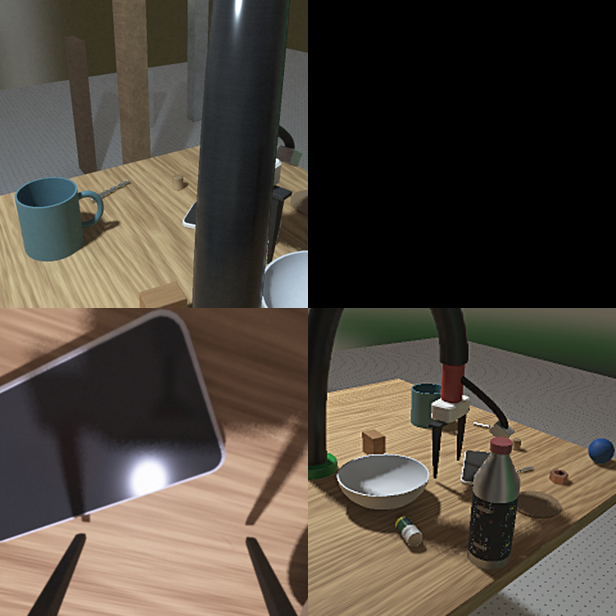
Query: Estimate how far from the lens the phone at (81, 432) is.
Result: Estimated at 10.7 centimetres.
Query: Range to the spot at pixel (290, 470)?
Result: The depth is 11.8 centimetres.
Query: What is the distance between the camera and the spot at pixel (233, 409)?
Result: Close to 10.5 centimetres.
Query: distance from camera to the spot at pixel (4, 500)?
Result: The camera is 12.8 centimetres from the spot at pixel (4, 500).
